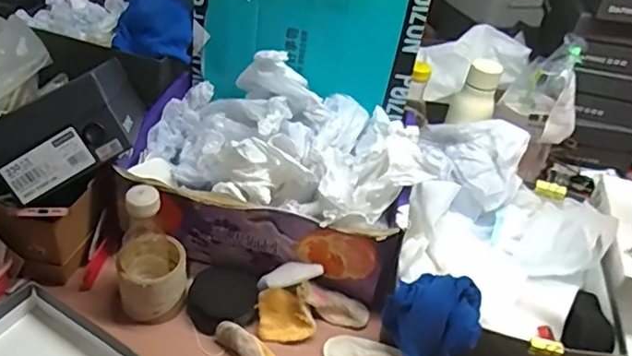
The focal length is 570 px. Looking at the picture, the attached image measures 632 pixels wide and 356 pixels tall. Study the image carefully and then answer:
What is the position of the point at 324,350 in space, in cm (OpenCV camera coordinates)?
(0.8, 21.7, 73.9)

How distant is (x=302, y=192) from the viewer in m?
0.828

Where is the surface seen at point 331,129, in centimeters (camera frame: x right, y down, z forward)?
(2.2, -7.4, 88.3)

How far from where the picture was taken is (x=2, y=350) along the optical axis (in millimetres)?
580

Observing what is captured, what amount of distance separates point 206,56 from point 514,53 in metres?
0.589

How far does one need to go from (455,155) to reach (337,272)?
0.926 ft

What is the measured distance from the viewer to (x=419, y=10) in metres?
0.851

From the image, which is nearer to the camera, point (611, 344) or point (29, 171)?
point (29, 171)

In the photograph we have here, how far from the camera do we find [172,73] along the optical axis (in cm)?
93.3

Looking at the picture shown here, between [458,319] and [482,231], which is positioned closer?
[458,319]

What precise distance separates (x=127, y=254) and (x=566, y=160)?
76.2 centimetres

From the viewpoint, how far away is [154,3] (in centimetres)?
92.6

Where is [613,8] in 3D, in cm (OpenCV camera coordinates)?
(47.0, -27.3, 98.5)

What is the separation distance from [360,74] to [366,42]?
0.169 feet

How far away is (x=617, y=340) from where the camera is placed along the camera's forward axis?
2.362ft

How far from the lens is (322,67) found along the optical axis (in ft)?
3.009

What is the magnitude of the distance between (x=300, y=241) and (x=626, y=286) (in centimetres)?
40.6

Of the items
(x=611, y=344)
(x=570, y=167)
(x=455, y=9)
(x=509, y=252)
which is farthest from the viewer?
(x=455, y=9)

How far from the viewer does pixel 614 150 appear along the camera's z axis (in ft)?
3.682

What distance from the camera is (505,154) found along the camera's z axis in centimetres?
90.1

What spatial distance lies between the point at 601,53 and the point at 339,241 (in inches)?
24.22

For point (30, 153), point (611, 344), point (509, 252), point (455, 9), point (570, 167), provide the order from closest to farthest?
point (30, 153)
point (611, 344)
point (509, 252)
point (570, 167)
point (455, 9)
